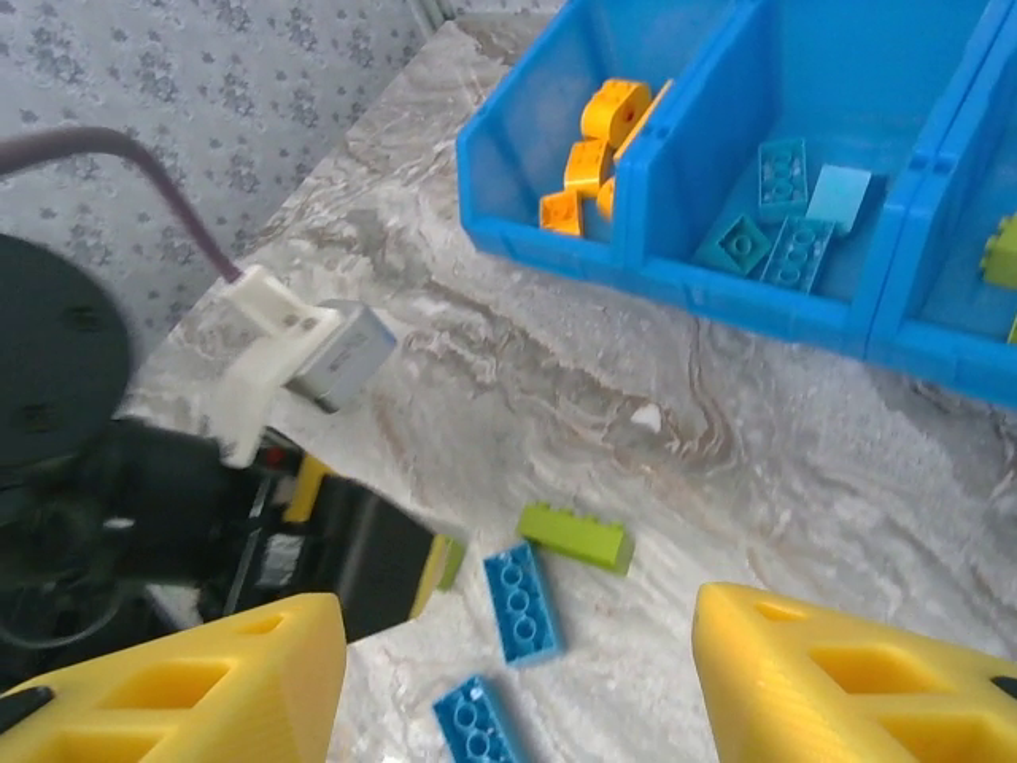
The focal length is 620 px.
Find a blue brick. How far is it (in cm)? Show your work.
Pixel: (525, 608)
Endpoints: (506, 553), (537, 660)
Span in the image = √((537 - 506)² + (660 - 553)²) = 111 px
True span ≈ 6.5 cm
Distance = focal length × true span / span in the image = 620 × 6.5 / 111 = 36.3 cm
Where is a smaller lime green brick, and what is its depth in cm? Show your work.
Pixel: (583, 539)
Endpoints: (522, 516), (630, 552)
Span in the image = √((630 - 522)² + (552 - 516)²) = 114 px
True span ≈ 6.7 cm
Distance = focal length × true span / span in the image = 620 × 6.7 / 114 = 36.4 cm
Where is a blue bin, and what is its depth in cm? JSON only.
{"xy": [863, 78], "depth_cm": 44.7}
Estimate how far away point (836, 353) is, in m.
0.360
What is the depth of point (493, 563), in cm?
37.8
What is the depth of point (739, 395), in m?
0.398
